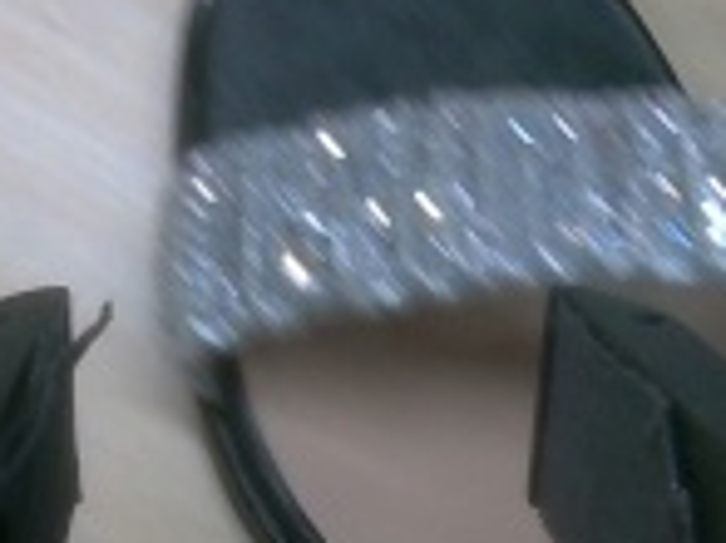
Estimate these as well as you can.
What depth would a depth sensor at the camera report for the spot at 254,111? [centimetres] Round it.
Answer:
16
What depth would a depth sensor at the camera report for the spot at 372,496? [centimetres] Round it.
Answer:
16
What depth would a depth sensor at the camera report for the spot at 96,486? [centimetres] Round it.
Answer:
16
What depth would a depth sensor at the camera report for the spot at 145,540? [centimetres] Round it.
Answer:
16
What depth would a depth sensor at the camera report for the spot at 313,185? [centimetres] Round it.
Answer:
14
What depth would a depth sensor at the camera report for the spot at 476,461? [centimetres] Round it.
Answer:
16
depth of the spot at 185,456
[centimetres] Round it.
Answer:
16
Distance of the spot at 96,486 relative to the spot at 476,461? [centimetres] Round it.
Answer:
6
